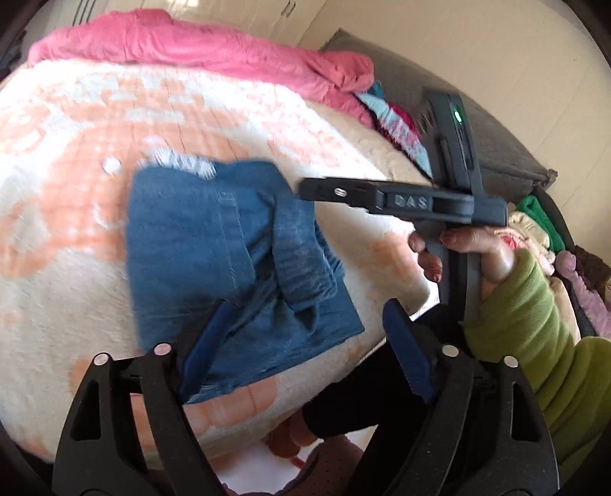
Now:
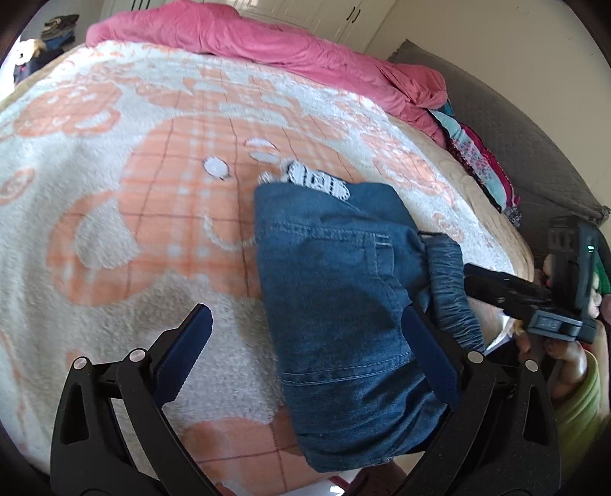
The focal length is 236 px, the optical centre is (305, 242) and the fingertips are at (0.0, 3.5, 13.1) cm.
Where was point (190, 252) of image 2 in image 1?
[82, 232]
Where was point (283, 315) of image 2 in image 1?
[140, 271]
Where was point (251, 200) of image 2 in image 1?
[130, 187]
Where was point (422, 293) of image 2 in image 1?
[264, 240]
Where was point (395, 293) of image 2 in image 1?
[230, 243]
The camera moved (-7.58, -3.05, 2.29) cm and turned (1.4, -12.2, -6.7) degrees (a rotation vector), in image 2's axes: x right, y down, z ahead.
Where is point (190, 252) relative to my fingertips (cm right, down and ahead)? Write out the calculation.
Match in image 1: (82, 232)
Lens distortion: too large to triangulate
Depth ≈ 13.9 cm
Right of the camera ≈ -7.4 cm
Down from the camera ≈ 0.6 cm
Offset = (right, down, depth) - fingertips = (-7.4, 0.6, 13.9) - (0.0, 3.5, 13.1) = (-7.4, -2.9, 0.8) cm
Between the fingers? no
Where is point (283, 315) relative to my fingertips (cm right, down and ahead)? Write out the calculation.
Match in image 1: (140, 271)
Lens distortion: too large to triangulate
Depth ≈ 12.2 cm
Right of the camera = (x - centre x) × depth / focal length = (283 - 305) × 12.2 / 236 = -1.1 cm
Down from the camera = (y - centre y) × depth / focal length = (315 - 242) × 12.2 / 236 = 3.8 cm
Offset = (right, down, depth) - fingertips = (-1.1, 3.8, 12.2) - (0.0, 3.5, 13.1) = (-1.1, 0.3, -0.9) cm
Between the fingers? yes
